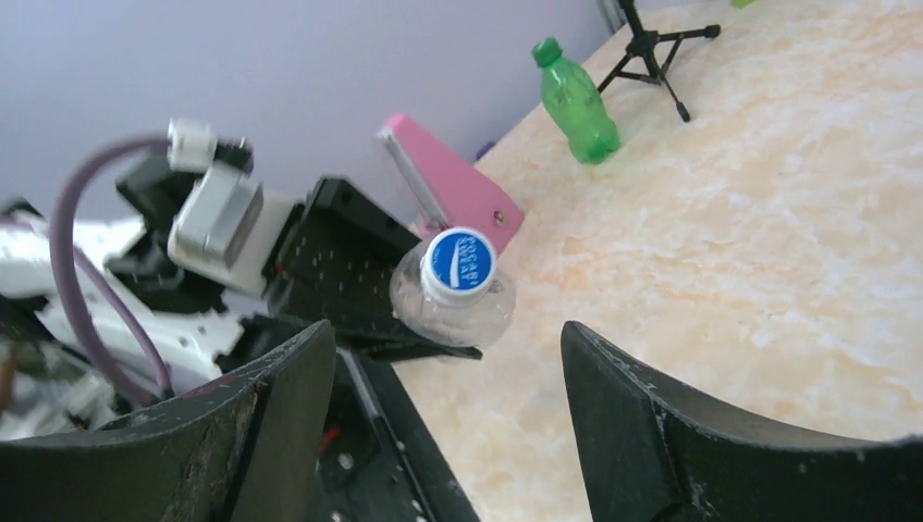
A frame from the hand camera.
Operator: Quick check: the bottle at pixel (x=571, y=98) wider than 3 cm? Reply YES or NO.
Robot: YES.
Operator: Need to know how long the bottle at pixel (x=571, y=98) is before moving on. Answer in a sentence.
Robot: Based on the photo, the length of the bottle at pixel (x=571, y=98) is estimated at 16.3 cm.
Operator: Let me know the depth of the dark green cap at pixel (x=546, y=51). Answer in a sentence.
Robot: The scene depth at the dark green cap at pixel (x=546, y=51) is 51.5 cm.
